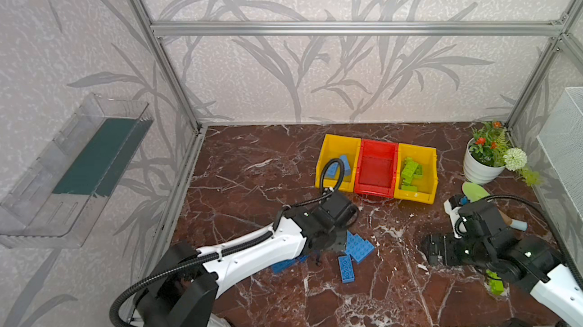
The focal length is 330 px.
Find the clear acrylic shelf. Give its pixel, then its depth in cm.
(52, 205), 64.8 cm
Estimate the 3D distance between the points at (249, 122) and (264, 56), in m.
0.298
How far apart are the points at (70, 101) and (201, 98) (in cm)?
48.1
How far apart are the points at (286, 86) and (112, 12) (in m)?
0.511
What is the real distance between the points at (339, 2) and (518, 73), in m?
0.648
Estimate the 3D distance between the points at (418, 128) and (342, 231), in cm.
60.5
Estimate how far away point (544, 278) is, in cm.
49.9
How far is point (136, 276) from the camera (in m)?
0.922
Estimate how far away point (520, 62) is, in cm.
107.6
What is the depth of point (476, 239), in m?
0.605
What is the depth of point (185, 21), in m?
0.955
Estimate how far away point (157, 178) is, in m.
1.037
